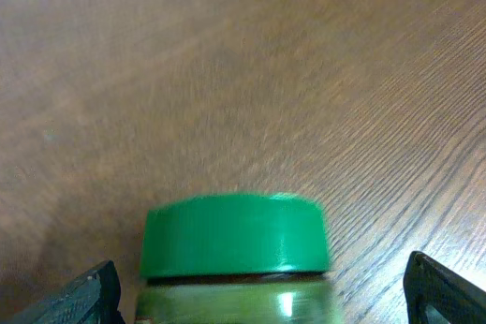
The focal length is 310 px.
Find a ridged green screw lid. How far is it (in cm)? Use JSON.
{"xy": [248, 247], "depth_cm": 7.8}
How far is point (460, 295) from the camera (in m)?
0.073
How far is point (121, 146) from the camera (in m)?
0.162
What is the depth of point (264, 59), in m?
0.204
